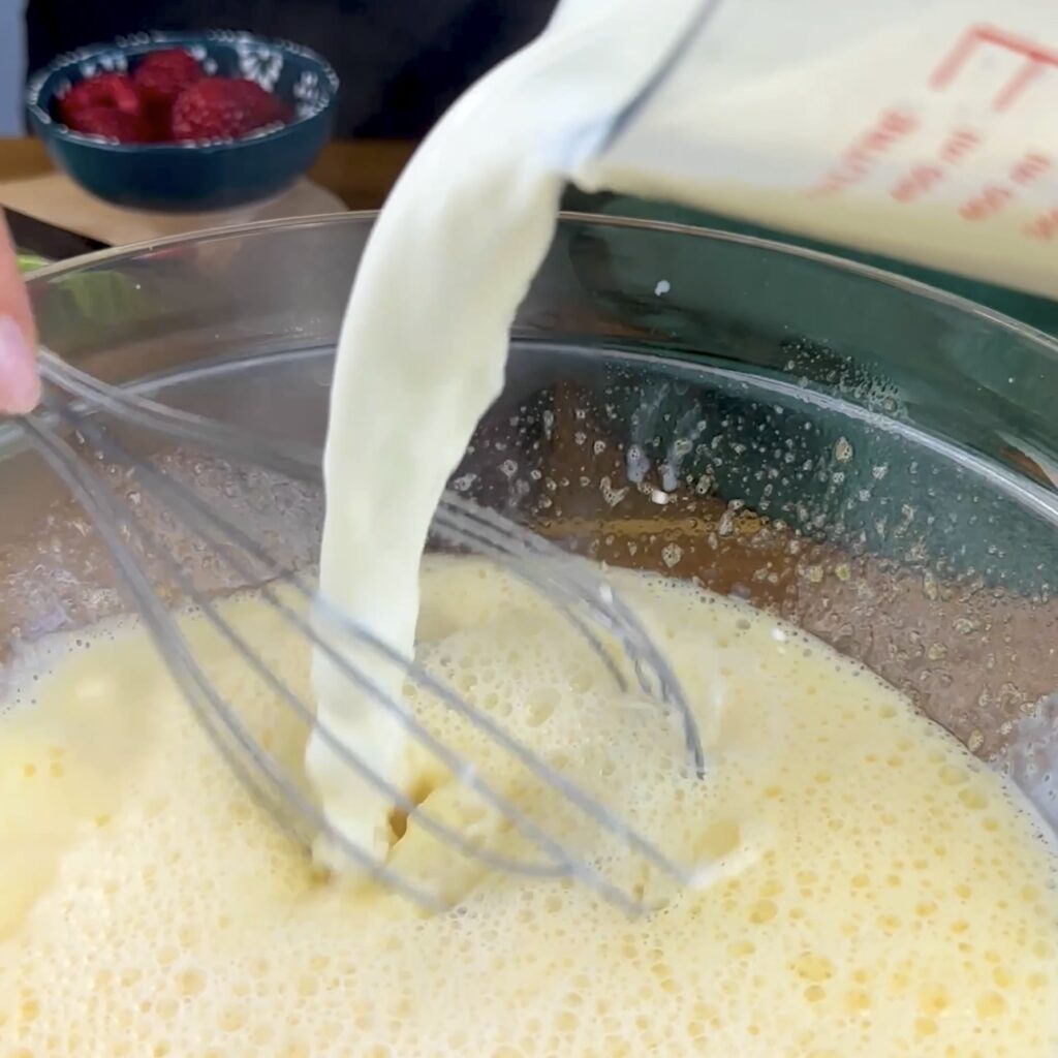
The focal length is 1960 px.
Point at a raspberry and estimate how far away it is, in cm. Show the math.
Location: (223, 109)
Edges: (173, 115), (282, 103)
Apparent span = sqrt((282 - 173)**2 + (115 - 103)**2) = 110 px
Physical span ~ 3.2 cm
Depth = focal length * physical span / apparent span = 1960 * 3.2 / 110 = 57.0 cm
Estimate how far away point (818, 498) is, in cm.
45.8
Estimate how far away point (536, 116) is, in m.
0.307
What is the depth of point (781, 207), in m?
0.297
